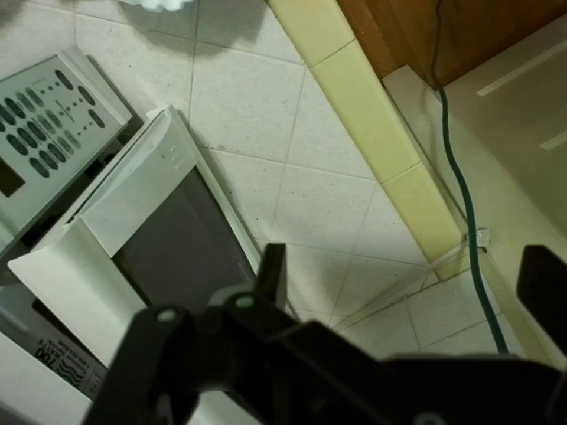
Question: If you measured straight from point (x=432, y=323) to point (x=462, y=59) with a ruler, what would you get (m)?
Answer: About 0.981 m.

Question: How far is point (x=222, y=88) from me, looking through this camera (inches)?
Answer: About 17.6 in.

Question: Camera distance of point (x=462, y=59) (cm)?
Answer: About 124.4 cm.

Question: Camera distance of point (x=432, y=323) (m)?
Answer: About 0.542 m.

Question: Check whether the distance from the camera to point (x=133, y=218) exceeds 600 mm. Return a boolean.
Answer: False

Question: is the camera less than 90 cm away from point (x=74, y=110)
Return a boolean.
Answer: True

